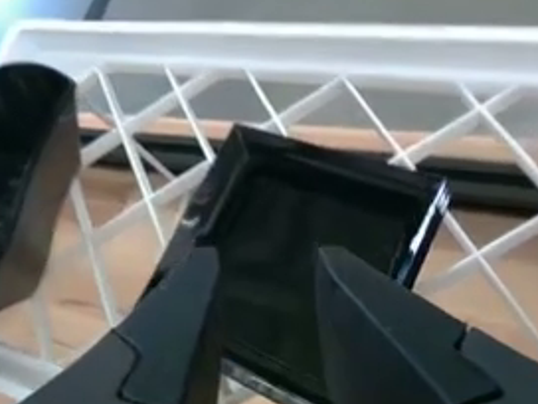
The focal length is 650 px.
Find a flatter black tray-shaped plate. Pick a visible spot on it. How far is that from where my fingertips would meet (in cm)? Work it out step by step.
Where the fingertips would meet: at (282, 282), depth: about 10.9 cm
Flatter black tray-shaped plate: at (291, 197), depth: about 17.3 cm
Forward = object depth - fingertip depth = 17.3 - 10.9 = 6.4 cm
Right of the fingertips: about 0.9 cm
Down from the fingertips: about -1.2 cm
Distance = sqrt(forward^2 + right^2 + down^2) = sqrt(6.4^2 + 0.9^2 + (-1.2)^2) = 6.6 cm
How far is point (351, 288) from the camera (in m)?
0.088
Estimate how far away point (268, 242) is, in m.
0.171
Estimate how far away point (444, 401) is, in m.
0.061
